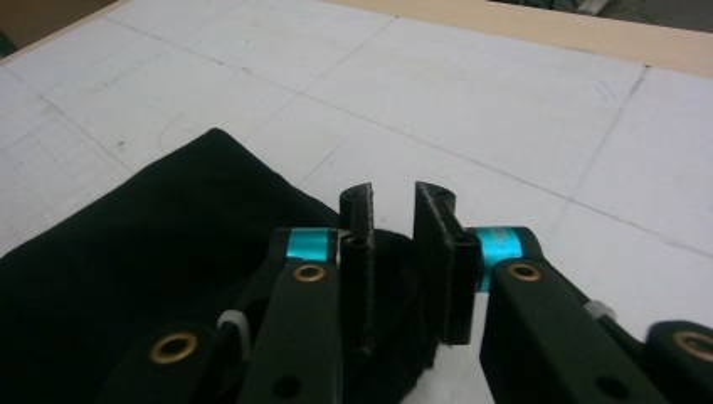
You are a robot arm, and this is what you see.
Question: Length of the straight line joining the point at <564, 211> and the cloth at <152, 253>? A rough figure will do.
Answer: 21 cm

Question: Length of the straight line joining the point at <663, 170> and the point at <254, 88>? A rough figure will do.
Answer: 28 cm

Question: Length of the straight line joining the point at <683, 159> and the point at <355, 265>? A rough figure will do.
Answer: 21 cm

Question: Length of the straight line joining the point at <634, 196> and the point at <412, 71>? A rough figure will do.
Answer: 17 cm

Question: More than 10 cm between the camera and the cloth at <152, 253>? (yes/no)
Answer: yes

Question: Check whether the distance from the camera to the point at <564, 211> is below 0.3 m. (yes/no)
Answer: yes

